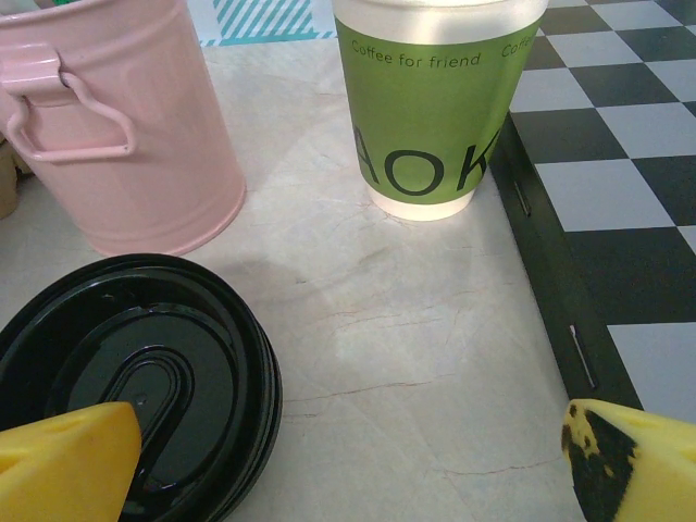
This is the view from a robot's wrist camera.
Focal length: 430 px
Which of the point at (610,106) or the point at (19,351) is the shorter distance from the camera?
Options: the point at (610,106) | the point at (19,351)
the point at (19,351)
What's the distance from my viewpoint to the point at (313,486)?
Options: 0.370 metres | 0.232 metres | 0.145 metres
0.145 metres
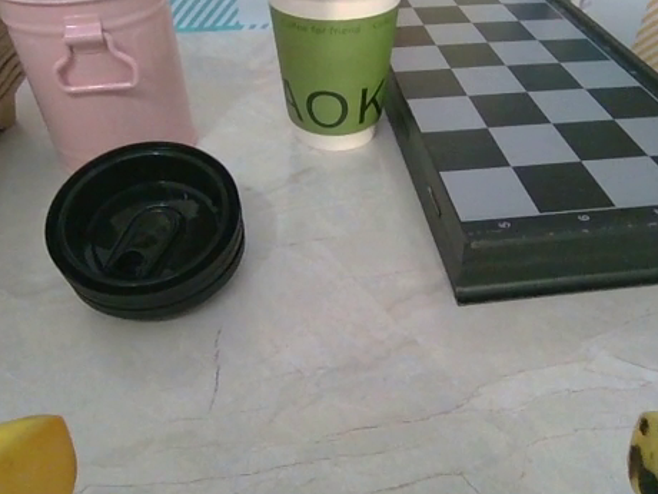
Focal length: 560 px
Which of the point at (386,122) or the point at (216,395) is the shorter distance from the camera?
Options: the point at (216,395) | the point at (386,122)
the point at (216,395)
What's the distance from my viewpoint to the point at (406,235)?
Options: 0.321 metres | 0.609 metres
0.321 metres
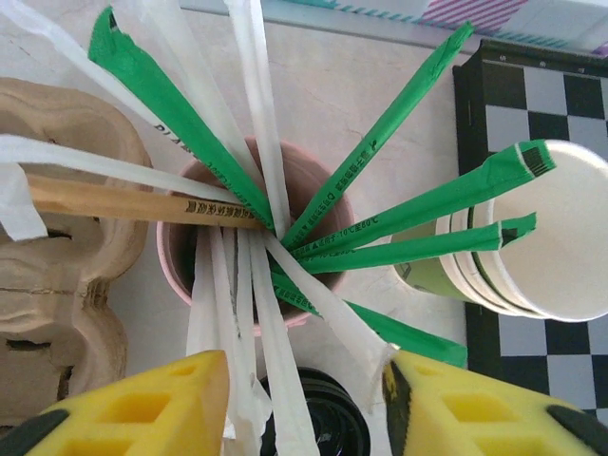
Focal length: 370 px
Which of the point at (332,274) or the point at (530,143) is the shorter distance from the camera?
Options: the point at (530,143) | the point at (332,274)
the point at (530,143)
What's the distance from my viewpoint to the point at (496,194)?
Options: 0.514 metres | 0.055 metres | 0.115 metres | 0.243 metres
0.115 metres
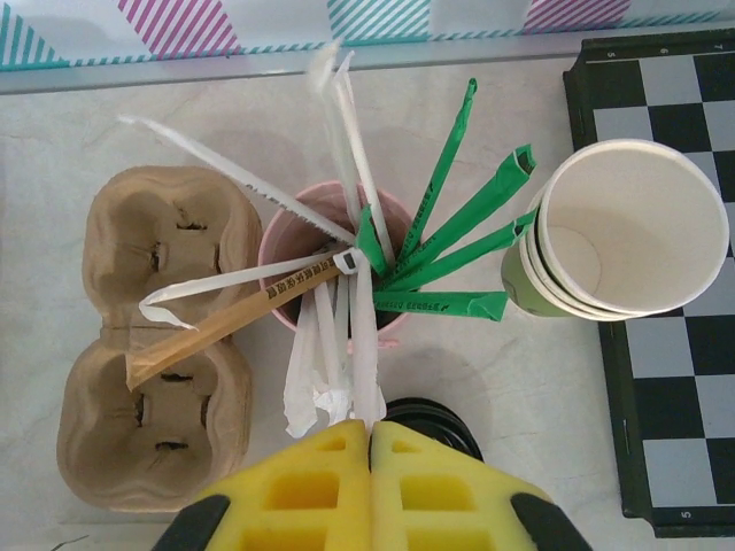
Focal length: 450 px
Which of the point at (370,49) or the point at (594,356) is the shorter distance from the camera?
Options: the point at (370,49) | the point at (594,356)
the point at (594,356)
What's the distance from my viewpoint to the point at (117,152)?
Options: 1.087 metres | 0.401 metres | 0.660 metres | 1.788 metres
0.401 metres
